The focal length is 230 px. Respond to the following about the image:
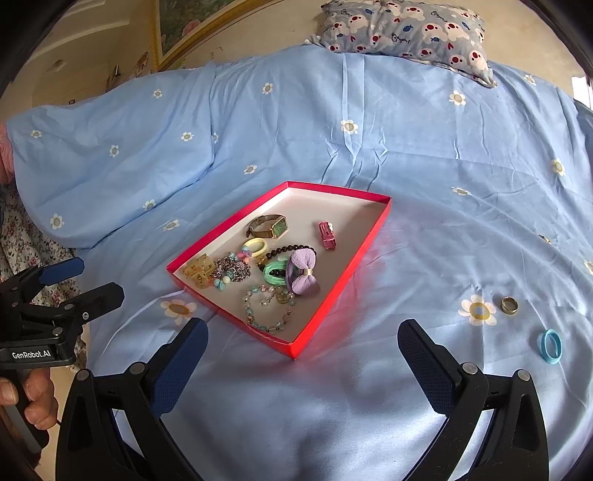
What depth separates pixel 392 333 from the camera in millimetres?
175

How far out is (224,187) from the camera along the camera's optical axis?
2.003 ft

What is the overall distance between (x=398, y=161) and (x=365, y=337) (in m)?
0.465

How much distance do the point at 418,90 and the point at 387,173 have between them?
27.8 cm

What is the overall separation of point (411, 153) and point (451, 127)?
14.2cm

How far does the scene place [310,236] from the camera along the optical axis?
326mm

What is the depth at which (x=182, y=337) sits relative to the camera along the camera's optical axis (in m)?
0.082

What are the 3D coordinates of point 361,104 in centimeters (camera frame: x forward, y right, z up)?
(50.6, 16.3, 40.6)

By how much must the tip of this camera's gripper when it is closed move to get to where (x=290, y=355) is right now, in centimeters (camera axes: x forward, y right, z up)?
(4.7, -1.0, -4.9)

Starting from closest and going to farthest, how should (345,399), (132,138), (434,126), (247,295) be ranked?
(345,399)
(247,295)
(434,126)
(132,138)

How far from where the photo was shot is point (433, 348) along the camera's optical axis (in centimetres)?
7.4

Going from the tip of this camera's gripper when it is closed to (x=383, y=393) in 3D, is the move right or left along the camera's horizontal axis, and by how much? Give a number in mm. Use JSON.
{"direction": "right", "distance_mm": 55}

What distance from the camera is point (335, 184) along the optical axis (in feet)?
1.694

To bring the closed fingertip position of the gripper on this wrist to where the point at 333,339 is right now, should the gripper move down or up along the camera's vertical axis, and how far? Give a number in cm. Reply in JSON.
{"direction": "down", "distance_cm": 3.7}

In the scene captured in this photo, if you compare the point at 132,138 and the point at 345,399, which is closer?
the point at 345,399

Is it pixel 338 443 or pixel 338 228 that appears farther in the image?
pixel 338 228

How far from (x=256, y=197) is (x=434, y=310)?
0.436 meters

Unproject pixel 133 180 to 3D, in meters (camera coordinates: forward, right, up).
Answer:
(0.572, -0.550, 0.240)

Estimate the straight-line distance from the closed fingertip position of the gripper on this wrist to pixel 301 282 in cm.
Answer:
10.2

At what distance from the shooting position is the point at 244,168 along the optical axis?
2.246ft

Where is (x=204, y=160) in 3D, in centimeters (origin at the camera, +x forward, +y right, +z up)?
(75.5, -36.7, 35.5)

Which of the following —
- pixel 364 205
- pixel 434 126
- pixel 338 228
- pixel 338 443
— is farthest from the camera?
pixel 434 126

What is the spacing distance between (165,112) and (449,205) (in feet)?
3.292

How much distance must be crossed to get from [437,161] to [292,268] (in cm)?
45.4

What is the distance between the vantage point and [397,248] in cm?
28.3

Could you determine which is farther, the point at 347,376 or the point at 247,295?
the point at 247,295

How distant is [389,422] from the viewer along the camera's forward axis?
4.22 inches
